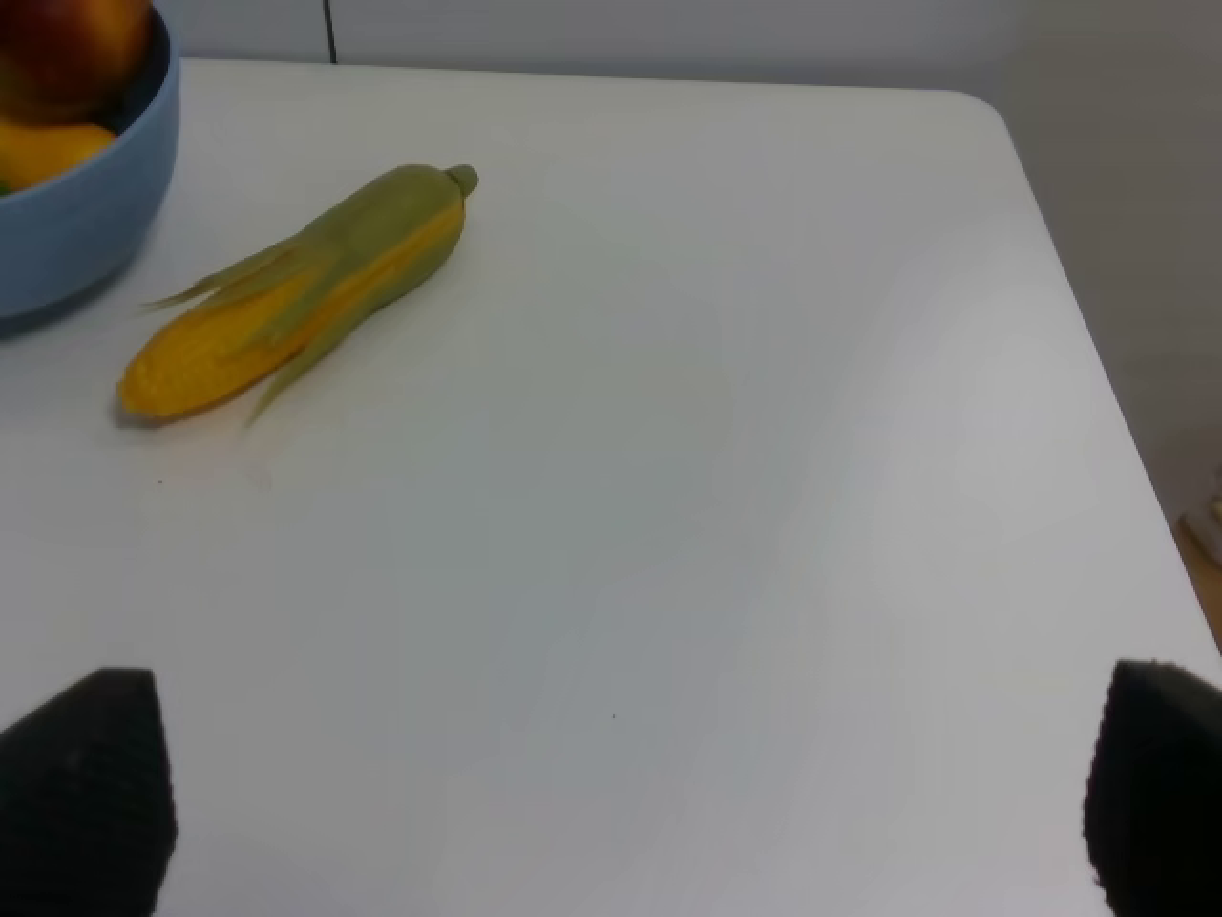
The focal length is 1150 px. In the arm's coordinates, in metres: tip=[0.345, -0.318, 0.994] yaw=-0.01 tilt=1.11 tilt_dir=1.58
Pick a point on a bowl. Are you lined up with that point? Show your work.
Bowl: pixel (88, 218)
Where the gripper would land if it went straight down: below the picture
Error right in the picture ~ -0.221 m
Error up in the picture ~ 0.336 m
Picture right, in the arm's axes = (cos(yaw), sin(yaw)) = (cos(-0.01), sin(-0.01)) = (1.000, -0.010)
Picture up, in the arm's axes = (-sin(yaw), cos(yaw)) = (0.010, 1.000)
Move = error right * picture right + error up * picture up = -0.221 * (1.000, -0.010) + 0.336 * (0.010, 1.000) = (-0.218, 0.338) m
Target = tip + move = (0.345, -0.318) + (-0.218, 0.338) = (0.127, 0.020) m
Length of the move = sqrt((-0.218)**2 + 0.338**2) = 0.402 m
Lined up (within 0.02 m)? 0.402 >= 0.02, so no
